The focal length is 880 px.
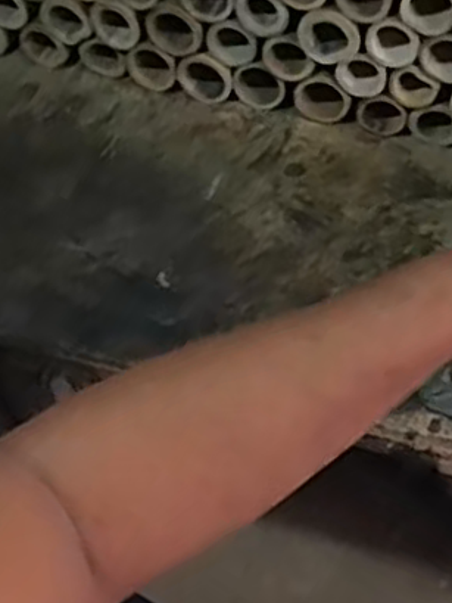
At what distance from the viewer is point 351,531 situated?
3.863 ft

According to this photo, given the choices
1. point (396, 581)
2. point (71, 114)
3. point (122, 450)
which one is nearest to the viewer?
point (122, 450)

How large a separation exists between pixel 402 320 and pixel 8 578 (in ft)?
0.624

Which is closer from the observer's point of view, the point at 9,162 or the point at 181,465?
the point at 181,465

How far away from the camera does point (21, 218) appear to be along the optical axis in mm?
839

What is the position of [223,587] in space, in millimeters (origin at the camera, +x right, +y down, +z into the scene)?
(0, 356, 1160)

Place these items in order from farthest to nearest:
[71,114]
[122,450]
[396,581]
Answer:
1. [396,581]
2. [71,114]
3. [122,450]

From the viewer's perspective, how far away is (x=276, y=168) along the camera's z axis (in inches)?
33.51

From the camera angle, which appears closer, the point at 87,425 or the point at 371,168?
the point at 87,425

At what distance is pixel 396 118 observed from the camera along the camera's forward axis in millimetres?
862

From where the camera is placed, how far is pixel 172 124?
898 millimetres

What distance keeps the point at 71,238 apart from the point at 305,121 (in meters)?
0.264

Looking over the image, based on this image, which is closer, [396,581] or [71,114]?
[71,114]

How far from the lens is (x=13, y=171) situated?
87.3 centimetres

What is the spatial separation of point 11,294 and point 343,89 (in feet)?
1.199

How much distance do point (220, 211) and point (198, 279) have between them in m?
0.080

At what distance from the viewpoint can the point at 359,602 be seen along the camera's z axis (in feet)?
3.728

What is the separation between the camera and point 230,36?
85.9 centimetres

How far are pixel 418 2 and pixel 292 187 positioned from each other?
208mm

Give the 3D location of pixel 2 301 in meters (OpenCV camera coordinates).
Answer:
(-0.190, -0.002, 0.786)

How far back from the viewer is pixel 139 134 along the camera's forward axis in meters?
0.895

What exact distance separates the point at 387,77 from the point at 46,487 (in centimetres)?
57.4

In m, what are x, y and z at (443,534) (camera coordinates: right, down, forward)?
(0.283, 0.298, 1.150)
